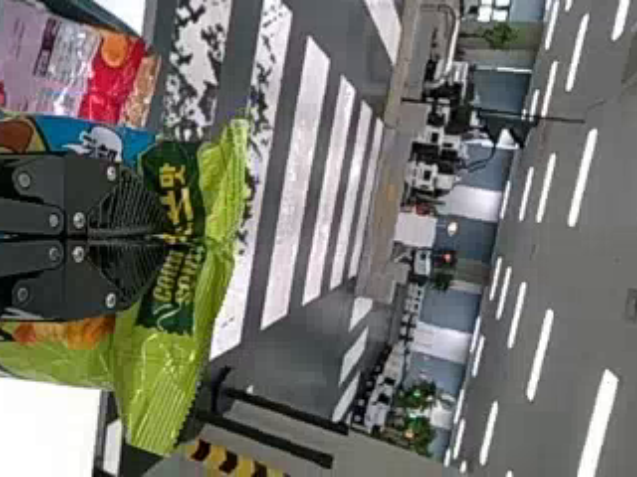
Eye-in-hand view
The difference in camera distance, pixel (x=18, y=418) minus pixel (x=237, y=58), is -1.71 metres.
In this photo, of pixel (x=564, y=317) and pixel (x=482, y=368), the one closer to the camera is pixel (x=564, y=317).
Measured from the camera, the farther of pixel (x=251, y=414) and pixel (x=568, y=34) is pixel (x=568, y=34).
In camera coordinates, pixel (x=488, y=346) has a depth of 10.67 metres.
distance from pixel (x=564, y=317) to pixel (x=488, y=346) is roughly 5.78 metres
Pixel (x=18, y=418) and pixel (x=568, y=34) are 10.82 metres apart.
